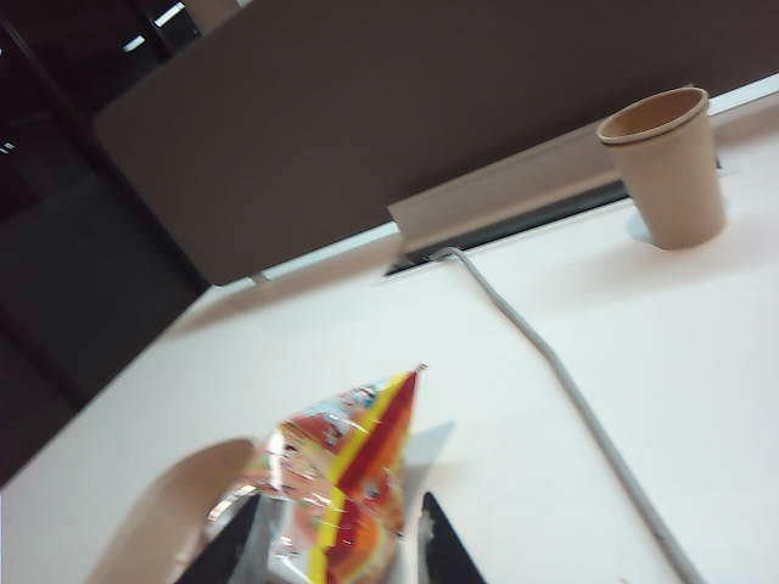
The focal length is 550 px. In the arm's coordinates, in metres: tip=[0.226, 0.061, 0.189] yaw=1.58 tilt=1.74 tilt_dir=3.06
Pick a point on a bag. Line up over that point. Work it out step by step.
Bag: at (352, 450)
Where the gripper would land: below the picture
Error right in the picture ≈ -0.078 m
Error up in the picture ≈ 0.189 m
Picture right, in the arm's axes = (cos(yaw), sin(yaw)) = (cos(1.58), sin(1.58)) = (-0.009, 1.000)
Picture up, in the arm's axes = (-sin(yaw), cos(yaw)) = (-1.000, -0.009)
Move = error right × picture right + error up × picture up = -0.078 × (-0.009, 1.000) + 0.189 × (-1.000, -0.009) = (-0.188, -0.080) m
Target = tip + move = (0.226, 0.061) + (-0.188, -0.080) = (0.038, -0.019) m
Length of the move = √((-0.188)² + (-0.080)²) = 0.204 m
Already lined up (within 0.02 m)? 0.204 ≥ 0.02, so no
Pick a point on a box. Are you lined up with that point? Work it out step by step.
Box: at (172, 511)
Where the gripper would land: below the picture
Error right in the picture ≈ -0.253 m
Error up in the picture ≈ 0.250 m
Picture right, in the arm's axes = (cos(yaw), sin(yaw)) = (cos(1.58), sin(1.58)) = (-0.009, 1.000)
Picture up, in the arm's axes = (-sin(yaw), cos(yaw)) = (-1.000, -0.009)
Move = error right × picture right + error up × picture up = -0.253 × (-0.009, 1.000) + 0.250 × (-1.000, -0.009) = (-0.248, -0.255) m
Target = tip + move = (0.226, 0.061) + (-0.248, -0.255) = (-0.022, -0.194) m
Length of the move = √((-0.248)² + (-0.255)²) = 0.356 m
Lined up (within 0.02 m)? 0.356 ≥ 0.02, so no
